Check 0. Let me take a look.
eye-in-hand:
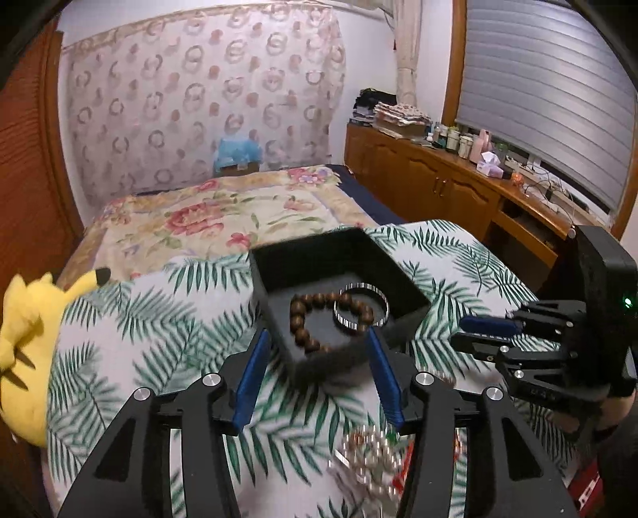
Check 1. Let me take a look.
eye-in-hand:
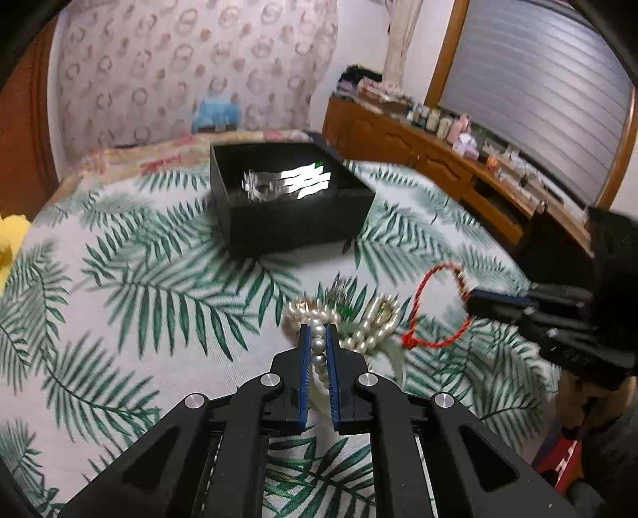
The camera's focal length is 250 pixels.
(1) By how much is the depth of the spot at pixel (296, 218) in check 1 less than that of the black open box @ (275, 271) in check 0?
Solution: 6.7 centimeters.
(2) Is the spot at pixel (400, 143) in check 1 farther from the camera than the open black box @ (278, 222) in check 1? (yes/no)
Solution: Yes.
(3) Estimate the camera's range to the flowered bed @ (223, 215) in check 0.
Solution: About 96.3 centimeters.
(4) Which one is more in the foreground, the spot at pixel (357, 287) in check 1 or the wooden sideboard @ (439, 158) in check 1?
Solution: The spot at pixel (357, 287) in check 1.
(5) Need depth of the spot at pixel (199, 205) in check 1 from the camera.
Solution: About 23.4 centimeters.
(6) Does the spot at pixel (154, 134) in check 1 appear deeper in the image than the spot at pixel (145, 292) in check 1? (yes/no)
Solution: Yes.
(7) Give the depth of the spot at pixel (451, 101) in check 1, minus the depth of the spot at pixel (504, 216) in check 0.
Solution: 39.4 centimeters.
